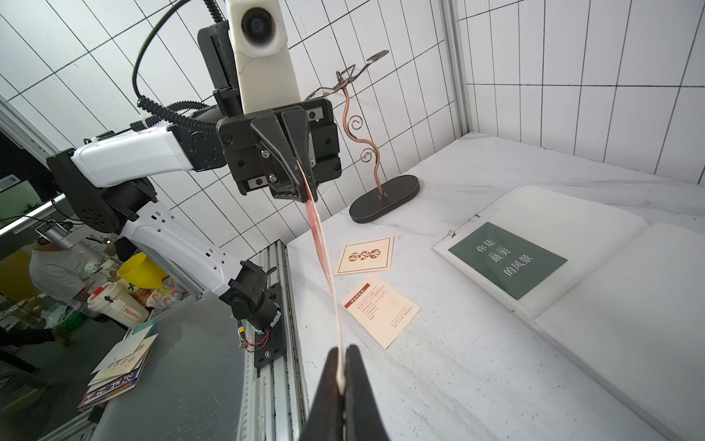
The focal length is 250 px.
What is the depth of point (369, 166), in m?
0.815
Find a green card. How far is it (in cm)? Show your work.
Pixel: (508, 260)
Edge pixels: (474, 231), (542, 280)
Size in pixels = √((542 - 474)² + (280 - 231)²) = 84 px
Actual size ≈ 13.9 cm
Distance = focal length · actual size / size in pixels = 250 · 13.9 / 84 = 41.4 cm
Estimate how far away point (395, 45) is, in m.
0.694
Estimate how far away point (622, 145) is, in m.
0.471
